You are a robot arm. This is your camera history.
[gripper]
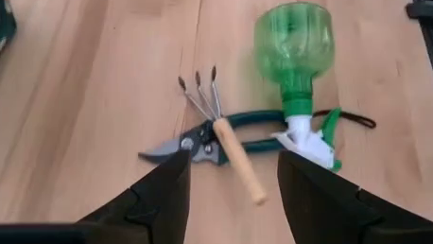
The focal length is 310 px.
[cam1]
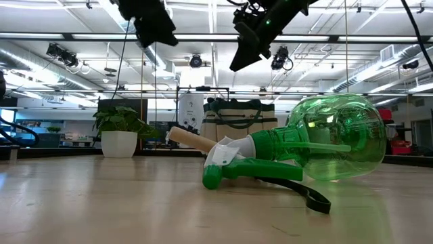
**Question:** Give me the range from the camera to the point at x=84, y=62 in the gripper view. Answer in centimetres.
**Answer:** Roughly 33.9 cm

